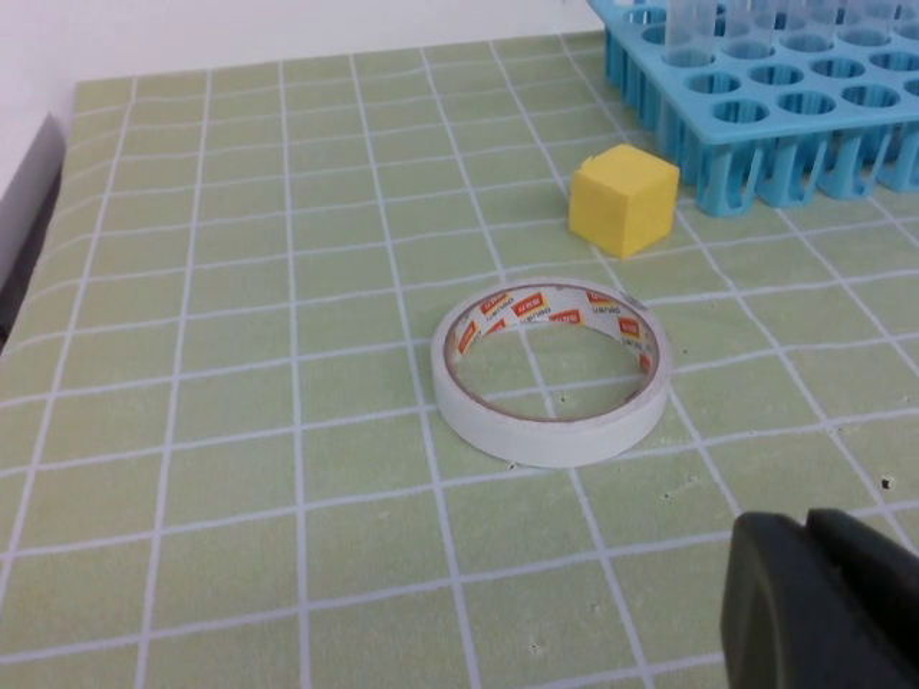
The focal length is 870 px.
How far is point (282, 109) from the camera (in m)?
0.56
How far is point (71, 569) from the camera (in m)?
0.29
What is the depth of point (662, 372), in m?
0.33
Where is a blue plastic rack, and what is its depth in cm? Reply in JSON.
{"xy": [776, 129], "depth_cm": 39.9}
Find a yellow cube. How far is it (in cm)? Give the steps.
Position in the image: (621, 198)
Opposite edges: (611, 255), (632, 146)
Span in pixels = sqrt((632 - 611)^2 + (255 - 146)^2) = 111 px
True span ≈ 5.3 cm
Distance from the camera = focal length * true span / span in pixels = 870 * 5.3 / 111 = 41.5 cm
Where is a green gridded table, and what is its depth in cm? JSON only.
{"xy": [217, 432], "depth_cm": 33.6}
